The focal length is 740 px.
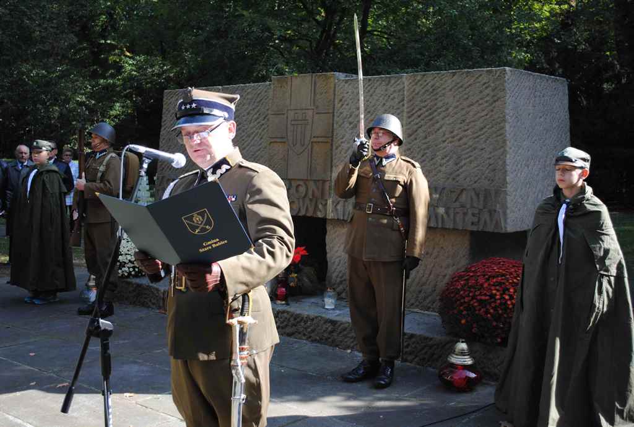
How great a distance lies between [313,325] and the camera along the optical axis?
6699 millimetres

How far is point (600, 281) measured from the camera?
4.32 meters

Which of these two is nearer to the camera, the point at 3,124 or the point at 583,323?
the point at 583,323

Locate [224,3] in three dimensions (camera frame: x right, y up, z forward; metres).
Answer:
(-2.08, 4.73, 16.67)

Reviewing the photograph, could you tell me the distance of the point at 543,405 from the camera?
4.34 meters

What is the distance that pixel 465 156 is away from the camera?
20.3 ft

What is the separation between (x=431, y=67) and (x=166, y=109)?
302 inches

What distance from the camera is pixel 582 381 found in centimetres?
438

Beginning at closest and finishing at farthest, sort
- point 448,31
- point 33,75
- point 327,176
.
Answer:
point 327,176
point 448,31
point 33,75

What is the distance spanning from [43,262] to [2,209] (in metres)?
2.49

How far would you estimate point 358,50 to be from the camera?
5.28 metres

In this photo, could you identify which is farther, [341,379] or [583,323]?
[341,379]

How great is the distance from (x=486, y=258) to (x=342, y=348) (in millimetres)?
1499

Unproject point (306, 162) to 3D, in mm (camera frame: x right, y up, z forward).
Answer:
(-106, 501, 7281)

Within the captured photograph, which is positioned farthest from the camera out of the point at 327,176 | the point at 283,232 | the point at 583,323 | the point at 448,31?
the point at 448,31

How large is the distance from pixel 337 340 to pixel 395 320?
1.09m

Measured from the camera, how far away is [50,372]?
580cm

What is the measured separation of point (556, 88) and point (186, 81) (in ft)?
48.4

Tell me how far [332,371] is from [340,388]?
0.43 m

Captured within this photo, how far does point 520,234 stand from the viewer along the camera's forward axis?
6.89 meters

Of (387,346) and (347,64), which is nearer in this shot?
(387,346)

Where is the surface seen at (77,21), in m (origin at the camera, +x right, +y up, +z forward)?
(-7.14, 5.70, 22.08)

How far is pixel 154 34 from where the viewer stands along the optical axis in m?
20.1
